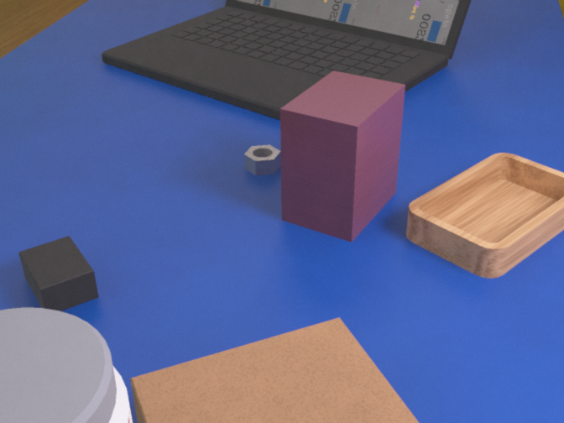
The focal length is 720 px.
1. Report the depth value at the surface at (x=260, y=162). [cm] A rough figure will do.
57cm
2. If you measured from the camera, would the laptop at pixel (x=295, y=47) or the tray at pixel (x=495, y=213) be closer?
The tray
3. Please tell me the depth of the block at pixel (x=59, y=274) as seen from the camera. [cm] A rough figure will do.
43cm
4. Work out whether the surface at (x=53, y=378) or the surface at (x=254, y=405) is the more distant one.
The surface at (x=254, y=405)
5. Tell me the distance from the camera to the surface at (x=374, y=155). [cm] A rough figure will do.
49cm
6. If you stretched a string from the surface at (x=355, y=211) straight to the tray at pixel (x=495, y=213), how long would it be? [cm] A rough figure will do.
11cm
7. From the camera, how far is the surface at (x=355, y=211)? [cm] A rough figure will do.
49cm
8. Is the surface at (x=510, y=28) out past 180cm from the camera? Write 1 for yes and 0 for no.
0
